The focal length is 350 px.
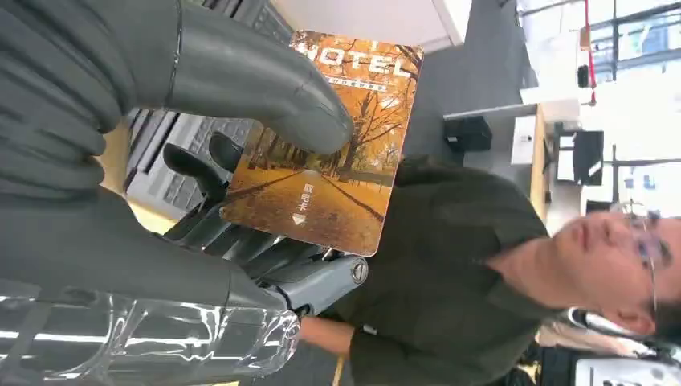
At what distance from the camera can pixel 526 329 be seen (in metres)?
0.571

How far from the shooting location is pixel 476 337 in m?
0.579

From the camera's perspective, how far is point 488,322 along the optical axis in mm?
579

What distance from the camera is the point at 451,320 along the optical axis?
594 mm
